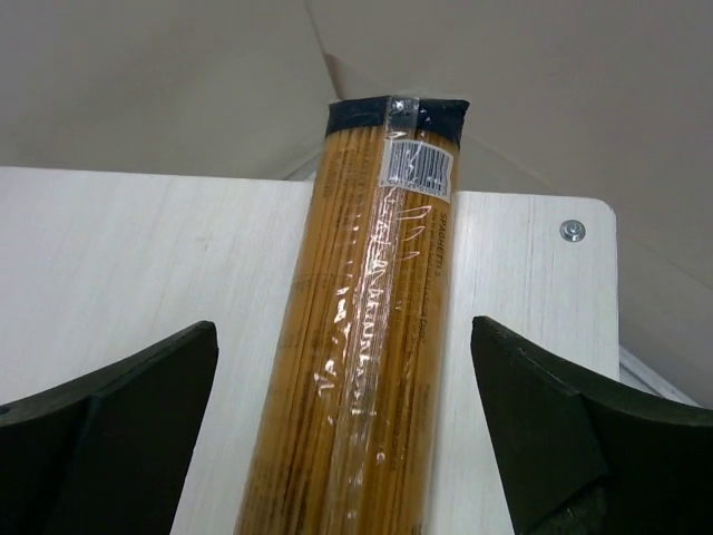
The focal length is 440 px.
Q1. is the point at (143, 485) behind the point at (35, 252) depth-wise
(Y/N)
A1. N

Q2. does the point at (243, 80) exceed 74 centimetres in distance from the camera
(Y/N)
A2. N

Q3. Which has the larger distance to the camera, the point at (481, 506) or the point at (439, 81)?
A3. the point at (439, 81)

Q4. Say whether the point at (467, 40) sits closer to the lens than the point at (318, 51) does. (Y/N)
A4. Y

